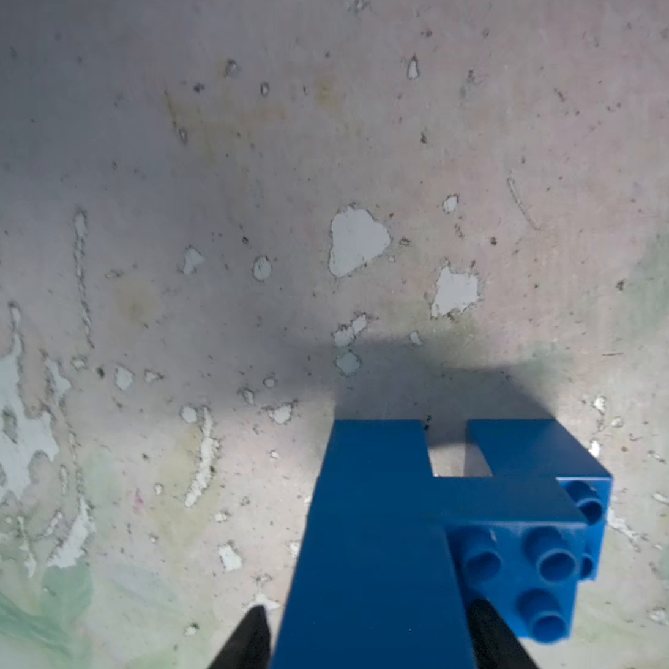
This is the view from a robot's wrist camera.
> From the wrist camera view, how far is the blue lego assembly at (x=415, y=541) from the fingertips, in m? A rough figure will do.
0.02 metres
